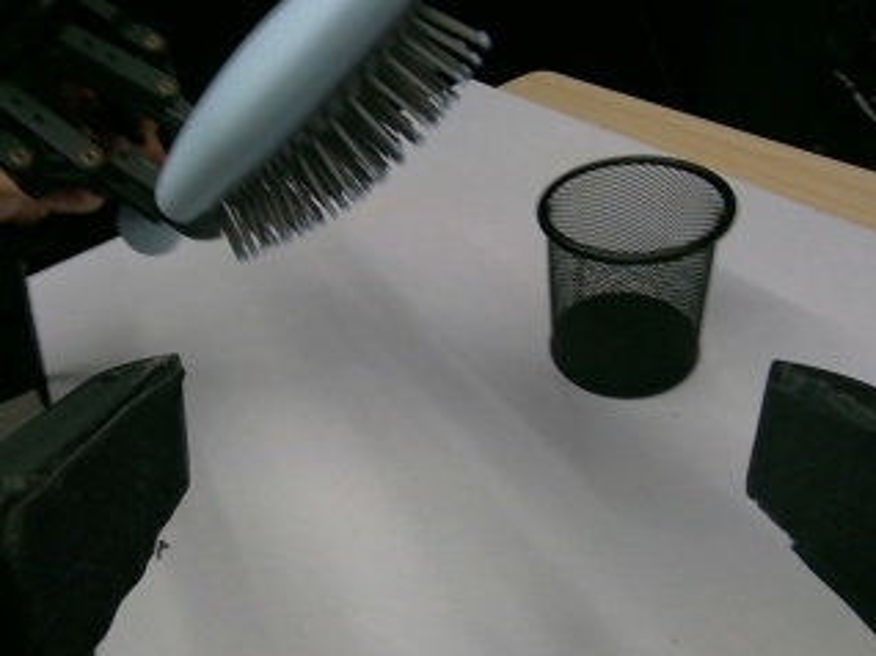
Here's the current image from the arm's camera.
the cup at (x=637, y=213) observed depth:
33.0 cm.
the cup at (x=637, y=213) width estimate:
7.2 cm.
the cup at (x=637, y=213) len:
12.4 cm.
